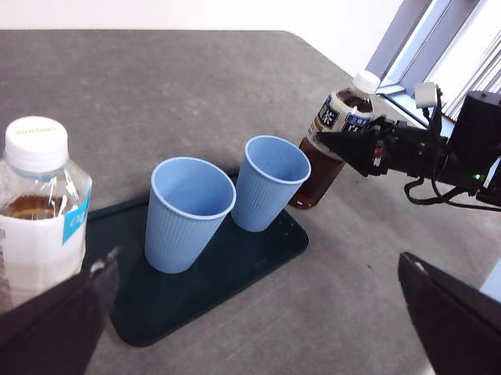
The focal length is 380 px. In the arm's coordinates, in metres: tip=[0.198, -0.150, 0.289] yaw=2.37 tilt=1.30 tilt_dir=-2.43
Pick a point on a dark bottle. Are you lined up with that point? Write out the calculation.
Dark bottle: pixel (324, 161)
Where the gripper would land if lowered straight down: below the image
Gap right in the image ≈ 0.142 m
Gap up in the image ≈ 0.337 m
Image right, in the arm's axes = (cos(yaw), sin(yaw)) = (cos(2.37), sin(2.37)) = (-0.717, 0.697)
Image up, in the arm's axes = (-sin(yaw), cos(yaw)) = (-0.697, -0.717)
Move = gap right * image right + gap up * image up = 0.142 * (-0.717, 0.697) + 0.337 * (-0.697, -0.717) = (-0.337, -0.143) m
Target = tip + move = (0.198, -0.150) + (-0.337, -0.143) = (-0.139, -0.293) m
Length of the move = sqrt((-0.337)^2 + (-0.143)^2) = 0.366 m
Lined up (within 0.02 m)? 0.366 >= 0.02, so no
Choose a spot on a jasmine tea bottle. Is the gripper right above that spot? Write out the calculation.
Jasmine tea bottle: pixel (34, 207)
Where the gripper would land if lowered straight down: below the image
Gap right in the image ≈ -0.108 m
Gap up in the image ≈ 0.084 m
Image right, in the arm's axes = (cos(yaw), sin(yaw)) = (cos(2.37), sin(2.37)) = (-0.717, 0.697)
Image up, in the arm's axes = (-sin(yaw), cos(yaw)) = (-0.697, -0.717)
Move = gap right * image right + gap up * image up = -0.108 * (-0.717, 0.697) + 0.084 * (-0.697, -0.717) = (0.019, -0.136) m
Target = tip + move = (0.198, -0.150) + (0.019, -0.136) = (0.217, -0.286) m
Length of the move = sqrt(0.019^2 + (-0.136)^2) = 0.137 m
Lined up (within 0.02 m)? 0.137 >= 0.02, so no
